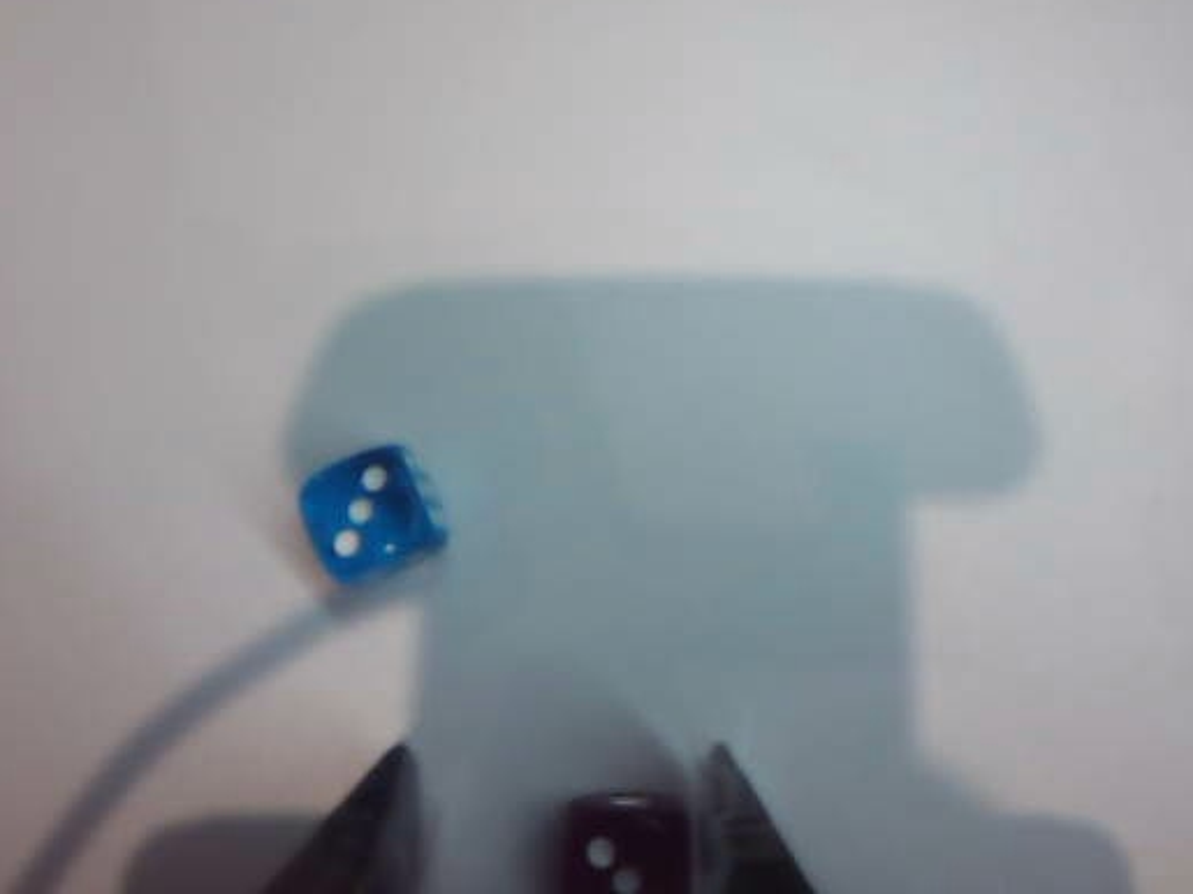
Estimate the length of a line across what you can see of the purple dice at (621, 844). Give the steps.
Physical span ≈ 1.3 cm
Endpoints: (559, 844), (691, 844)
Apparent span = 691 − 559 = 132 px
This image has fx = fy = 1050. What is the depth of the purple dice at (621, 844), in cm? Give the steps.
Depth = focal length × physical span / apparent span = 1050 × 1.3 / 132 = 10.3 cm
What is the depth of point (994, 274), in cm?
12.6
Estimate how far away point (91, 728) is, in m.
0.114
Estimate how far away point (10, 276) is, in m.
0.126
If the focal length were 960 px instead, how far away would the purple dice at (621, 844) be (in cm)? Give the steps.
Depth = focal length × physical span / apparent span = 960 × 1.3 / 132 = 9.5 cm
